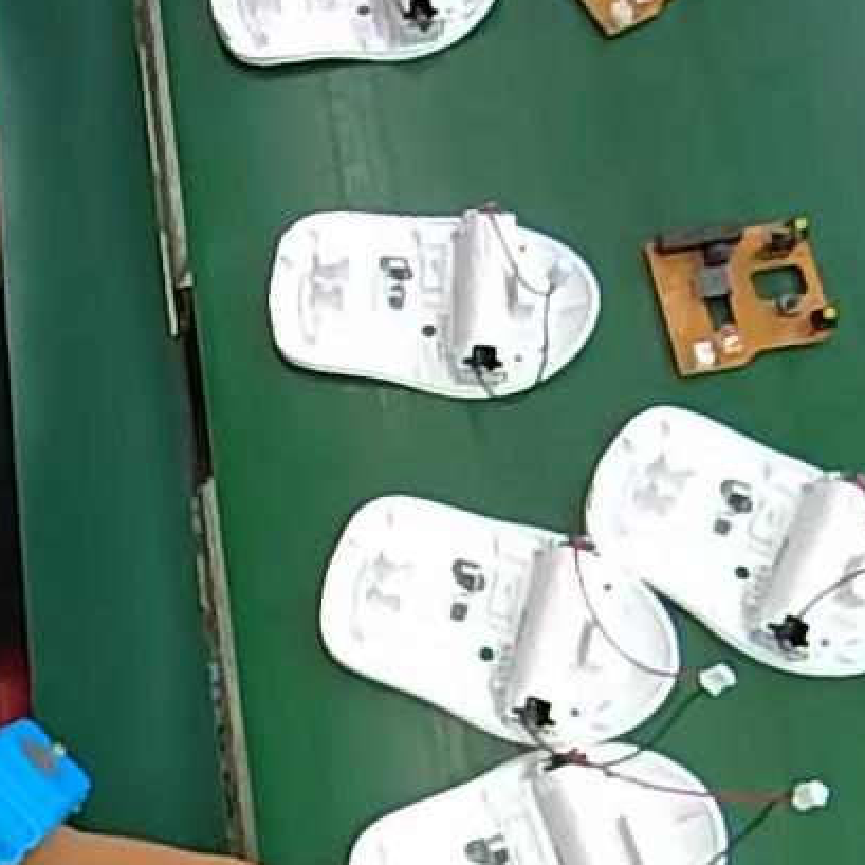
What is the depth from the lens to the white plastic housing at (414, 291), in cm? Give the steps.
Edge pixels: (268, 303), (600, 303)
Actual size parallel to the image plane ≈ 10.1 cm
Apparent size = 600 - 268 = 332 px
Focal length ≈ 1250 px
Depth = focal length × actual size / apparent size = 1250 × 10.1 / 332 = 38.0 cm
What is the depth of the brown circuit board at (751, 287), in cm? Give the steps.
Edge pixels: (660, 313), (818, 269)
Actual size parallel to the image plane ≈ 5.1 cm
Apparent size = √((818 - 660)² + (313 - 269)²) = 164 px
Depth = focal length × actual size / apparent size = 1250 × 5.1 / 164 = 38.9 cm
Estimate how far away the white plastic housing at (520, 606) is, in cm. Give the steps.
Edge pixels: (334, 549), (667, 699)
Actual size parallel to the image plane ≈ 10.2 cm
Apparent size = √((667 - 334)² + (699 - 549)²) = 365 px
Depth = focal length × actual size / apparent size = 1250 × 10.2 / 365 = 34.9 cm
